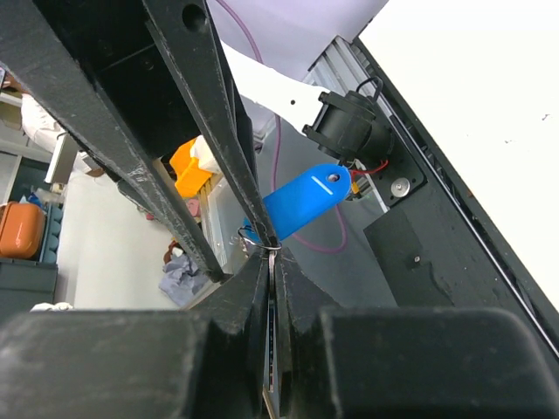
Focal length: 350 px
I'm checking: the surface at x=459, y=236 further than 90 cm from the camera? Write 1 for yes and 0 for no. 0
The surface at x=48, y=203 or the blue tag located at x=306, y=199, farther from camera? The surface at x=48, y=203 is deeper.
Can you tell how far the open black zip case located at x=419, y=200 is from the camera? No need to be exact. The camera can't see the open black zip case from here.
